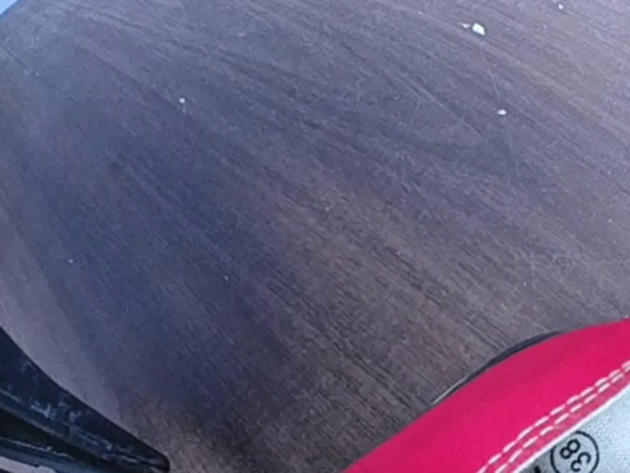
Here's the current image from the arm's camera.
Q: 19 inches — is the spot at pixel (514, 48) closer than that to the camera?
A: Yes
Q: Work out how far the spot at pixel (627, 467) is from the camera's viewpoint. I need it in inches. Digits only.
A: 4.1
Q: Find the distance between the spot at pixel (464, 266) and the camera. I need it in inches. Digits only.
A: 6.6
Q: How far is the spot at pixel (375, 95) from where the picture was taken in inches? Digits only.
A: 8.4
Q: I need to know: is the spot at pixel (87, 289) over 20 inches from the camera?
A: No
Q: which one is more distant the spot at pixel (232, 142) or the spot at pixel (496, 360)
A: spot at pixel (232, 142)
